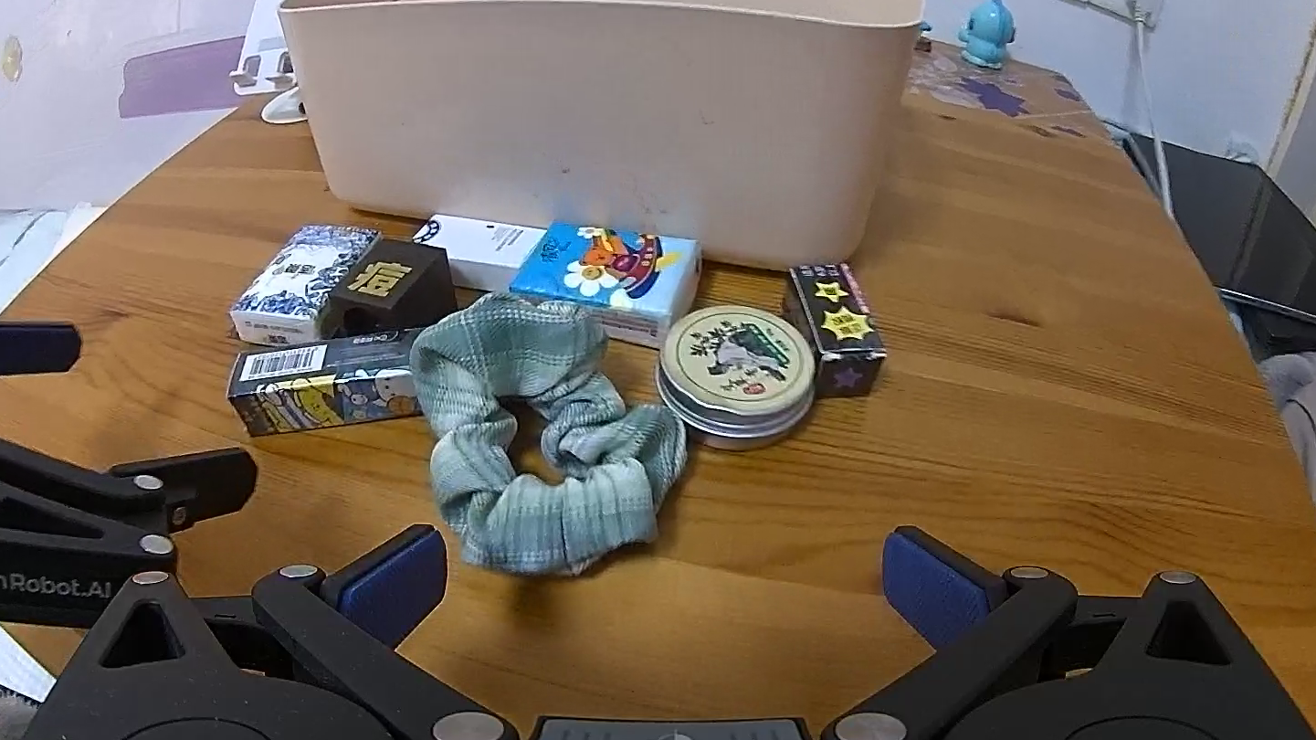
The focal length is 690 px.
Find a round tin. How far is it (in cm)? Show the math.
Position in the image: (738, 373)
Opposite edges: (656, 376), (815, 376)
Apparent size = 815 − 656 = 159 px
Real size ≈ 5.3 cm
Distance = focal length × real size ÷ apparent size = 690 × 5.3 ÷ 159 = 23.0 cm
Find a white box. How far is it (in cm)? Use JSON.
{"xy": [487, 249], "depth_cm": 28.0}
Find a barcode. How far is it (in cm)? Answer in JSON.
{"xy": [283, 363], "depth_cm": 21.8}
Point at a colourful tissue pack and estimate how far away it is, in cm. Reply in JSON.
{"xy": [610, 277], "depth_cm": 25.7}
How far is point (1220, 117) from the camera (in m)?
0.552
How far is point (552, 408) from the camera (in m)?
0.215
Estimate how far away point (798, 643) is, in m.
0.178
